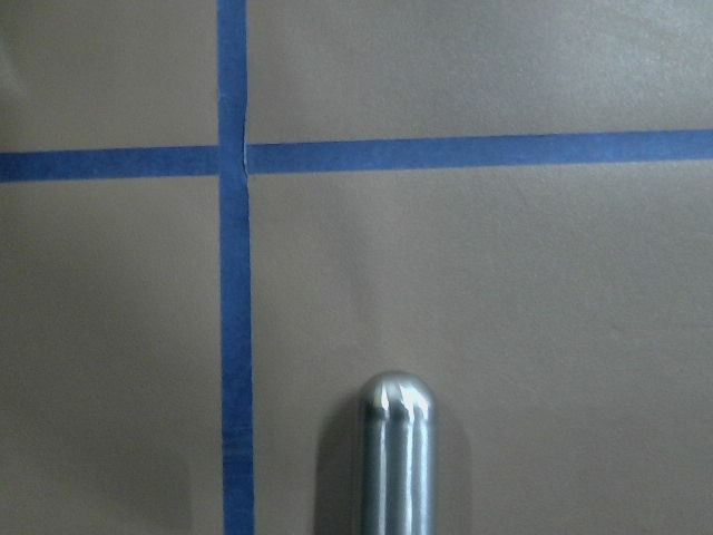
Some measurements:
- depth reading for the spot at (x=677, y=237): 16.2 cm.
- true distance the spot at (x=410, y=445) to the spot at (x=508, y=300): 5.4 cm.
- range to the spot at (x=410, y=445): 14.5 cm.
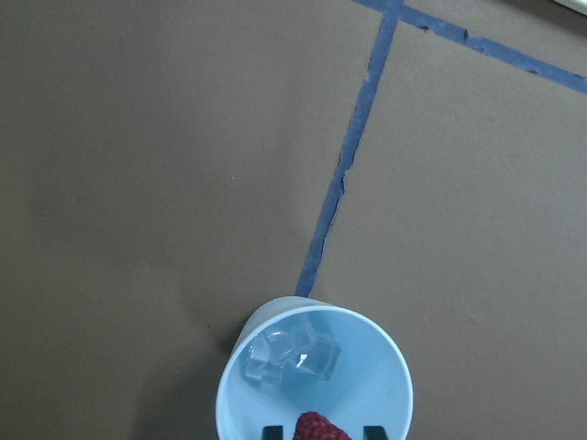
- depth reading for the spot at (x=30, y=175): 22.5 cm.
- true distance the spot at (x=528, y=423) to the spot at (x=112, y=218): 28.0 cm.
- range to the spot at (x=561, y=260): 26.9 cm.
